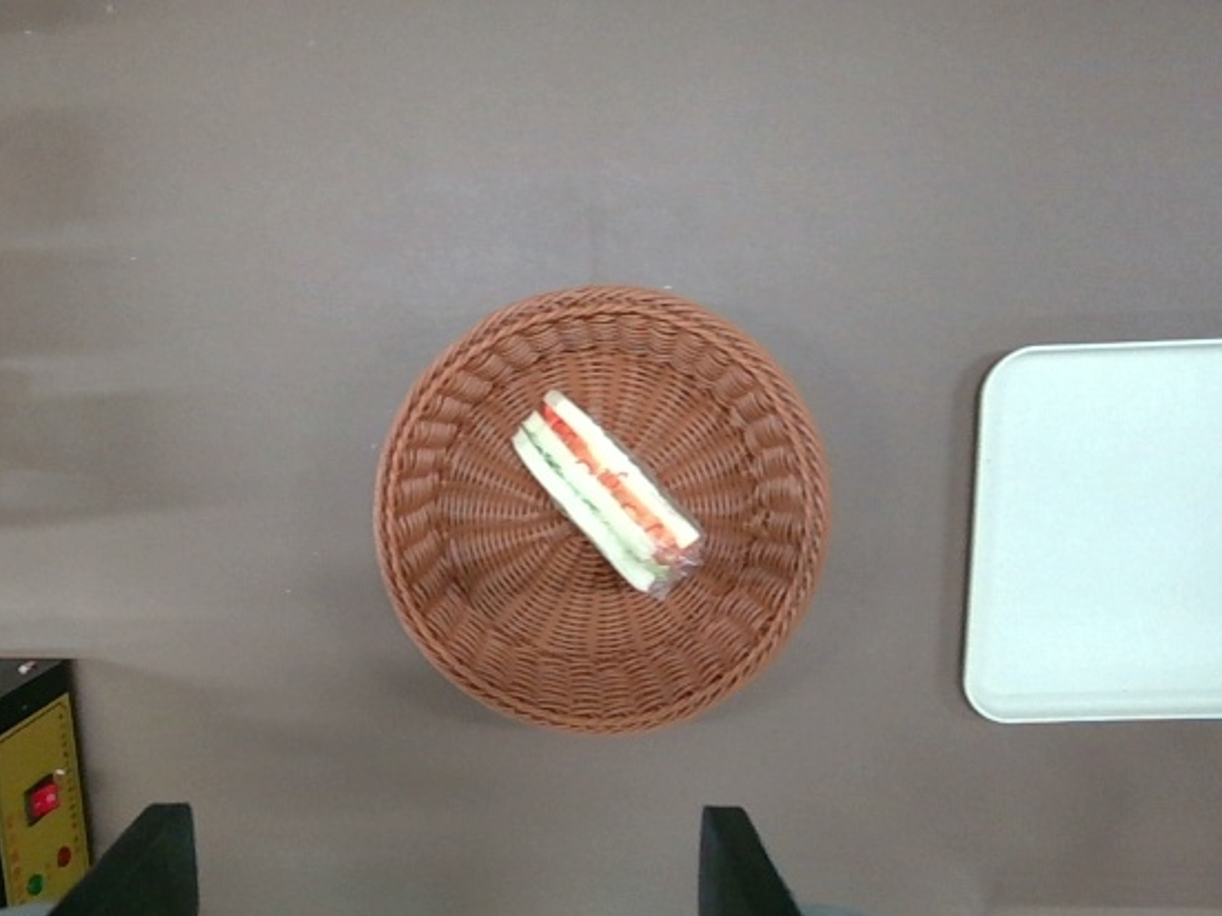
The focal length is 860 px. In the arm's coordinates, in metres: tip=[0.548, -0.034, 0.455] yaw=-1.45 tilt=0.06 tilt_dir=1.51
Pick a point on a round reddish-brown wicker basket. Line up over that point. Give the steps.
Round reddish-brown wicker basket: at (446, 475)
Where the gripper would land: (532, 519)
Error right in the image ~ -0.059 m
Error up in the image ~ 0.031 m
Image right, in the arm's axes = (cos(yaw), sin(yaw)) = (cos(-1.45), sin(-1.45)) = (0.121, -0.993)
Image up, in the arm's axes = (-sin(yaw), cos(yaw)) = (0.993, 0.121)
Move = error right * image right + error up * image up = -0.059 * (0.121, -0.993) + 0.031 * (0.993, 0.121) = (0.024, 0.062) m
Goal = tip + move = (0.548, -0.034) + (0.024, 0.062) = (0.572, 0.028) m
Length of the move = sqrt(0.024**2 + 0.062**2) = 0.066 m
Lined up before the move (within 0.02 m)? 0.066 >= 0.02, so no
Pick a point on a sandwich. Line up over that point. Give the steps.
Sandwich: at (606, 495)
Where the gripper would land: (532, 519)
Error right in the image ~ 0.047 m
Error up in the image ~ 0.025 m
Image right, in the arm's axes = (cos(yaw), sin(yaw)) = (cos(-1.45), sin(-1.45)) = (0.121, -0.993)
Image up, in the arm's axes = (-sin(yaw), cos(yaw)) = (0.993, 0.121)
Move = error right * image right + error up * image up = 0.047 * (0.121, -0.993) + 0.025 * (0.993, 0.121) = (0.031, -0.044) m
Goal = tip + move = (0.548, -0.034) + (0.031, -0.044) = (0.579, -0.078) m
Length of the move = sqrt(0.031**2 + (-0.044)**2) = 0.054 m
Lined up before the move (within 0.02 m)? 0.054 >= 0.02, so no
